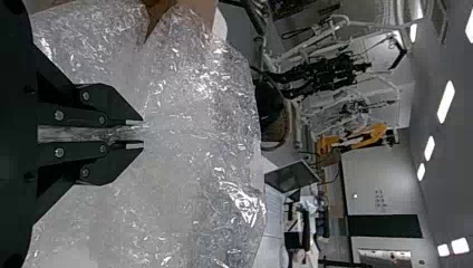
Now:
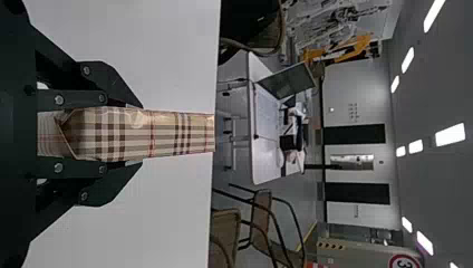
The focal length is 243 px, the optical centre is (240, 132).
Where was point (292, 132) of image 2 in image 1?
[297, 229]
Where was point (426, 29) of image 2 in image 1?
[441, 120]
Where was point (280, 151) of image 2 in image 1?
[285, 249]
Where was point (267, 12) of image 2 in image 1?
[270, 112]
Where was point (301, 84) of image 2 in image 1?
[306, 178]
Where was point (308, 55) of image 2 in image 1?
[325, 141]
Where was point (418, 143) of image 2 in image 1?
[462, 242]
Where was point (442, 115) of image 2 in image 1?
out of view
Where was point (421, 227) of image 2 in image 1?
out of view
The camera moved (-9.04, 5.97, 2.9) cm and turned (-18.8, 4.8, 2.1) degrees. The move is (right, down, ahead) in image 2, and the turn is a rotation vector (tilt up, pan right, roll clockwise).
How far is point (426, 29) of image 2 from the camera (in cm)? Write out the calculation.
Same point in image 1: (441, 120)
Lens distortion: small
Corrected for the turn = (441, 120) rotated by (18.8, -4.8, -2.1) degrees = (420, 32)
Parallax in x = 420 - 426 = -6 px, too small to triangulate
Depth ~ 499.6 cm
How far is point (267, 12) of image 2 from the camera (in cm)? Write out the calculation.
Same point in image 1: (270, 112)
Lens distortion: small
Corrected for the turn = (270, 112) rotated by (18.8, -4.8, -2.1) degrees = (249, 26)
Parallax in x = 249 - 267 = -18 px
Pixels from centre = 249 - 240 = 9 px
Depth = (focal length * move right - pixels from centre * move ahead) / parallax = (243 * (-9.04) - 9 * 2.9) / (-18) = (-2196.72 - 26.1) / (-18) = -2222.82 / (-18) = 123.5 cm
